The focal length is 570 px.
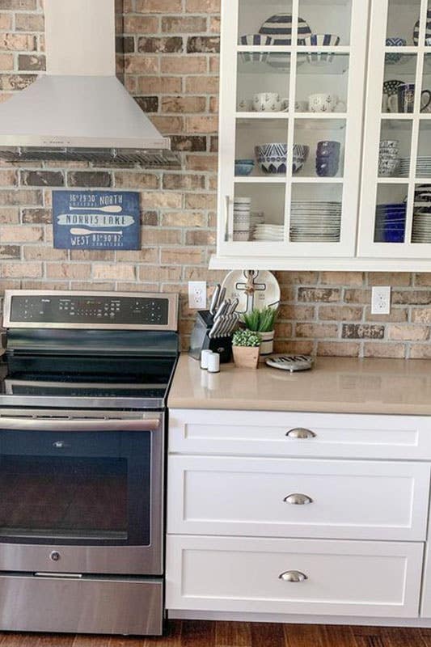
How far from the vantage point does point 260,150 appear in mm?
2057

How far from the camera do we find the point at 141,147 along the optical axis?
1863 mm

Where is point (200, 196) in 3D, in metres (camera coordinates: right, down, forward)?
(-0.06, -0.51, 2.31)

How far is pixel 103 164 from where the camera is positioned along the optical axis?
2293 millimetres

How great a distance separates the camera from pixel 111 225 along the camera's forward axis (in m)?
2.33

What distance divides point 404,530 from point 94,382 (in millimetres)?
1136

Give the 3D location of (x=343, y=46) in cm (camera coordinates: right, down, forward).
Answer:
(44, -95, 196)

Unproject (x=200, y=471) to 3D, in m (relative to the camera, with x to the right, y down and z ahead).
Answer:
(-0.05, 0.48, 1.84)

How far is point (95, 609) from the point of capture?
1.89 m

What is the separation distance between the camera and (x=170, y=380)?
200 cm

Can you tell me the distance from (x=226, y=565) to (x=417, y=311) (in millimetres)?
1266

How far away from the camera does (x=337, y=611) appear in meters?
1.92

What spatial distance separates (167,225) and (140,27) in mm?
761

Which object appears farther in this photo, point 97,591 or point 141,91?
point 141,91

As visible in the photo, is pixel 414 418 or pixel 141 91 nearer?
pixel 414 418

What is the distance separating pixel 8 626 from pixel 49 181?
5.38 ft

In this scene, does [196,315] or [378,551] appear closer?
[378,551]

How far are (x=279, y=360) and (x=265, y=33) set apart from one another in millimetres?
1165

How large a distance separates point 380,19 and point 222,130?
637 millimetres

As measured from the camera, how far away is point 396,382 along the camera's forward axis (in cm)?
205

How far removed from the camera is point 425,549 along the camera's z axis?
1871mm
